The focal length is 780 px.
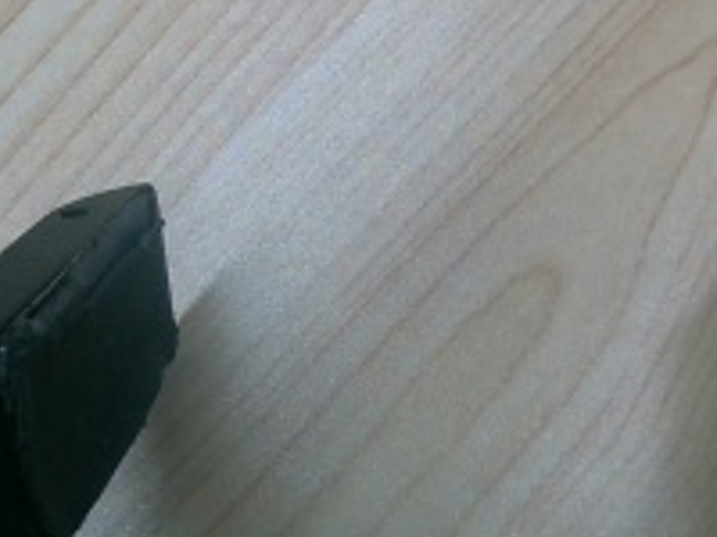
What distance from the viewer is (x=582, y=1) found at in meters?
0.121

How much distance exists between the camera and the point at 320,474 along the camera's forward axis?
0.096 meters

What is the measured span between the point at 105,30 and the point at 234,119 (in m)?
0.028

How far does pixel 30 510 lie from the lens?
0.218ft

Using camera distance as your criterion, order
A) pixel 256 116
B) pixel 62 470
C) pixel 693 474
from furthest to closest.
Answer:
1. pixel 256 116
2. pixel 693 474
3. pixel 62 470

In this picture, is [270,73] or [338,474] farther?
[270,73]

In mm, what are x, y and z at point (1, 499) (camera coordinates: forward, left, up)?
(66, 28, -19)

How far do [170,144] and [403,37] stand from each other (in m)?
0.039

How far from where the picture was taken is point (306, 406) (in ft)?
0.325

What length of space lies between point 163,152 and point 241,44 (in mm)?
22

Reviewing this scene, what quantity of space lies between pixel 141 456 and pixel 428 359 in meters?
0.037

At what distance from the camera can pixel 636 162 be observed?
10.9 cm

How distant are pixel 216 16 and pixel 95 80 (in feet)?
0.070

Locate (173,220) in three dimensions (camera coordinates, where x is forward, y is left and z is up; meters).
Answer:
(0.111, 0.025, 0.007)

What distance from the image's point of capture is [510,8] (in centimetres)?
12.1

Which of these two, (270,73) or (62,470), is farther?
(270,73)

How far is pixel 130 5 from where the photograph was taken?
0.414ft

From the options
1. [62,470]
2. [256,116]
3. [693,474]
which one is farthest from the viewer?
[256,116]

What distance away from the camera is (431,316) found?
0.102 metres

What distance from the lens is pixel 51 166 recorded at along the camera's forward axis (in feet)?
0.379

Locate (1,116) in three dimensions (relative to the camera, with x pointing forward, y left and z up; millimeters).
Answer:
(120, 53, 23)

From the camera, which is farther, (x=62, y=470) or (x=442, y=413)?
(x=442, y=413)

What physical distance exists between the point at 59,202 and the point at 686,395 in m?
0.089
